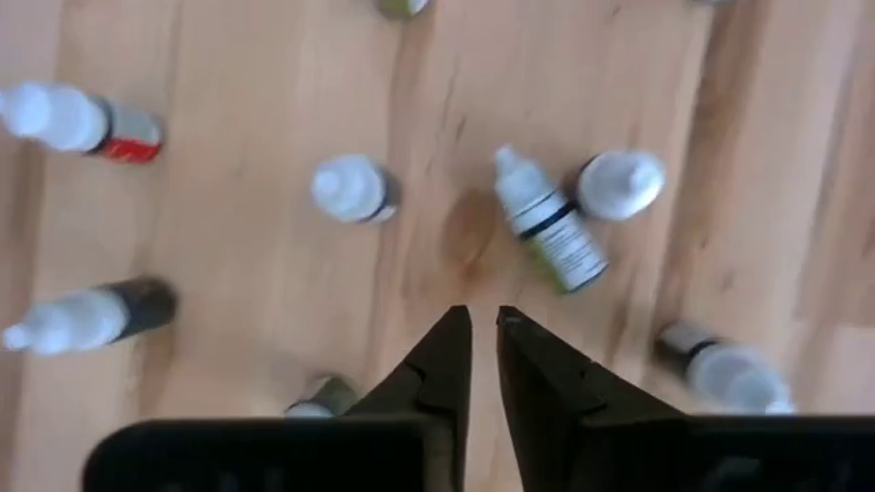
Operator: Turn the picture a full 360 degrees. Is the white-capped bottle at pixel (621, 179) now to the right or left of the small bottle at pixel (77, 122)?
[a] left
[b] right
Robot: b
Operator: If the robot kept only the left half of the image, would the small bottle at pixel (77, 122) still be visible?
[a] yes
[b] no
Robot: a
